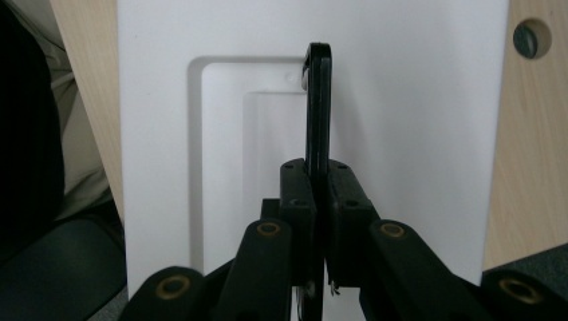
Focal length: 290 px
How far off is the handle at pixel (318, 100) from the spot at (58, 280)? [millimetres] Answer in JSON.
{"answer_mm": 334}
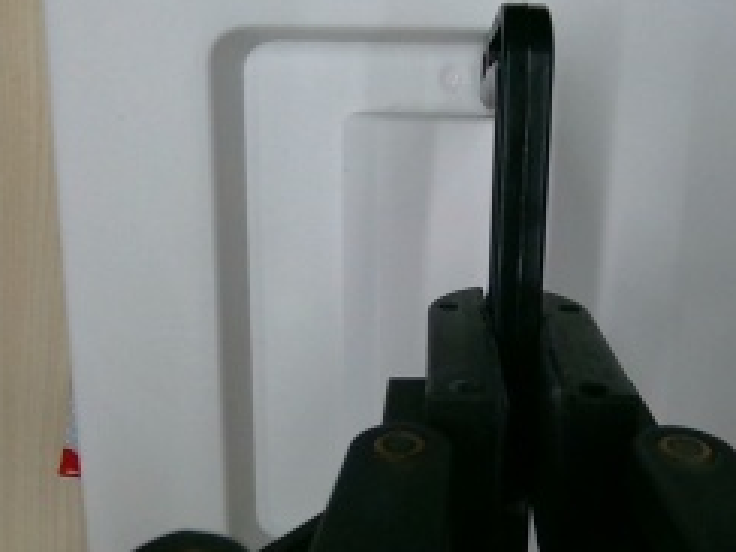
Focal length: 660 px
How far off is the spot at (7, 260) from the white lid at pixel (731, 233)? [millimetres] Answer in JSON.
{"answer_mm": 302}
